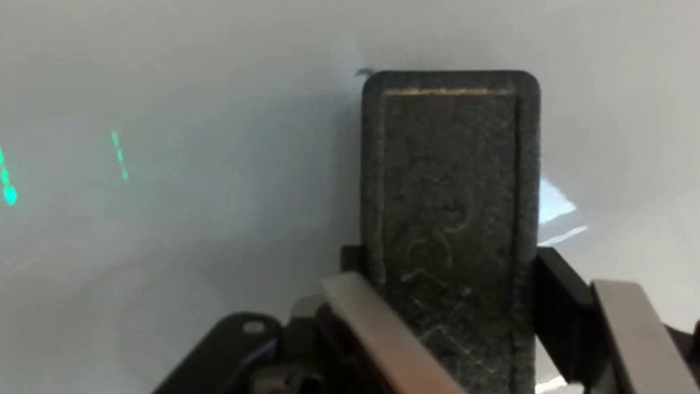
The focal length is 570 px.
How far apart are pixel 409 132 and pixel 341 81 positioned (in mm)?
59

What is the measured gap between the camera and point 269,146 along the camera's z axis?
0.674 feet

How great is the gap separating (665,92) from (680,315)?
0.258 feet

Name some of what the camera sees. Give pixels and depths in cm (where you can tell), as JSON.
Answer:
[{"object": "short dark stroke", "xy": [364, 72]}, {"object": "black eraser", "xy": [450, 165], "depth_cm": 15.7}]

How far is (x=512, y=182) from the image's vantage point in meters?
0.158

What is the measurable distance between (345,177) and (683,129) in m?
0.120

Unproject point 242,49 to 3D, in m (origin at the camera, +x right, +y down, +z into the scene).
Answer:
(-0.039, -0.053, 0.207)

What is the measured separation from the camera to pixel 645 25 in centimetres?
20.3

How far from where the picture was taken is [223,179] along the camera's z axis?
0.673 feet

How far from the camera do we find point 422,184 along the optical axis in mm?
158

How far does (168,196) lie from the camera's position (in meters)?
0.205

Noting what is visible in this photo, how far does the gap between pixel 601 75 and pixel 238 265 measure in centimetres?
14.5

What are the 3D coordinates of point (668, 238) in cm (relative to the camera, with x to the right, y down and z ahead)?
(11.1, 1.5, 20.3)

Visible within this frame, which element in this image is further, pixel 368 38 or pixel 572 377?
pixel 368 38

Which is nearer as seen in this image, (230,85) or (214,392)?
(214,392)

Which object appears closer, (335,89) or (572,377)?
(572,377)

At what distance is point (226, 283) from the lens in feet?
0.672

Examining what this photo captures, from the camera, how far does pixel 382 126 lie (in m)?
0.156
